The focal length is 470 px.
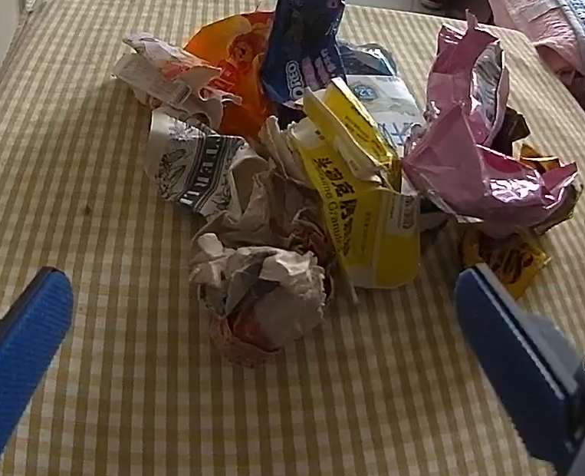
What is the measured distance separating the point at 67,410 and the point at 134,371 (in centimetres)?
3.7

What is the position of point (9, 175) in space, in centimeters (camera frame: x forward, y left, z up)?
(25.0, 17.2, 3.1)

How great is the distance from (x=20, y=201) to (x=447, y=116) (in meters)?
0.24

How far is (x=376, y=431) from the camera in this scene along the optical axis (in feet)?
0.69

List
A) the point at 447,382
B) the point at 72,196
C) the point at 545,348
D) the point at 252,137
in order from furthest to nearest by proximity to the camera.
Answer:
the point at 252,137 → the point at 72,196 → the point at 447,382 → the point at 545,348

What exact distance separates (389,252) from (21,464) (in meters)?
0.20

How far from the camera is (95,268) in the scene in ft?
0.75

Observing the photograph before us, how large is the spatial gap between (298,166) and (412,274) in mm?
80

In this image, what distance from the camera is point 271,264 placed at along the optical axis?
0.564 ft

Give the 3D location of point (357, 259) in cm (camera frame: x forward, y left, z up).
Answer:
(22.9, -3.1, -1.1)

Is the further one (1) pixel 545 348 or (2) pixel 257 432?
(2) pixel 257 432

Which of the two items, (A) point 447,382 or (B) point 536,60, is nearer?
(A) point 447,382

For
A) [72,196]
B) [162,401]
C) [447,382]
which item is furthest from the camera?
[72,196]

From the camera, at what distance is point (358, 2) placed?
1.39m

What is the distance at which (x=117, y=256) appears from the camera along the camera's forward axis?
237 millimetres

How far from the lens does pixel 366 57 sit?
32.0 centimetres

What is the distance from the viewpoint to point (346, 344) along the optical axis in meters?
0.23

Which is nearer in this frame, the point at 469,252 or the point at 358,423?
the point at 358,423

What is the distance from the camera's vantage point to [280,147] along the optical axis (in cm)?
23.3

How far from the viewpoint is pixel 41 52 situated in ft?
1.04

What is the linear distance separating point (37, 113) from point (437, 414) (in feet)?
1.00

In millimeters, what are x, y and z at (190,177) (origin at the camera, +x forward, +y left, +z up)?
(254, 56, 32)

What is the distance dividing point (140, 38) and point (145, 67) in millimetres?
25
